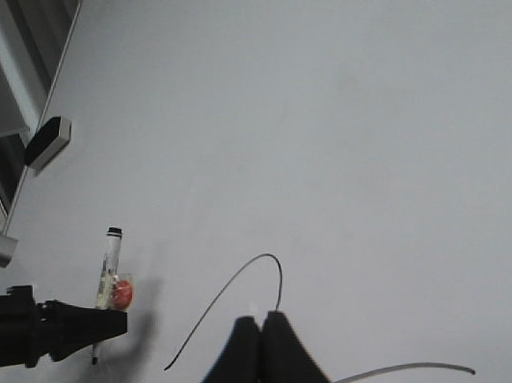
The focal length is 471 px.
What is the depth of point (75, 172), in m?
0.720
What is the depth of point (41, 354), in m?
0.389
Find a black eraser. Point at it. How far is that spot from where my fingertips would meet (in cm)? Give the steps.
Where the fingertips would meet: at (266, 348), depth ≈ 11.7 cm
Black eraser: at (45, 141), depth ≈ 73.5 cm
Ahead = object depth - fingertip depth = 73.5 - 11.7 = 61.8 cm
Right of the fingertips ≈ -33.8 cm
Down from the fingertips ≈ -15.4 cm
Total distance = √(ahead² + right² + down²) = √(61.8² + (-33.8)² + (-15.4)²) = 72.1 cm
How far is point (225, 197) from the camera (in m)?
0.495
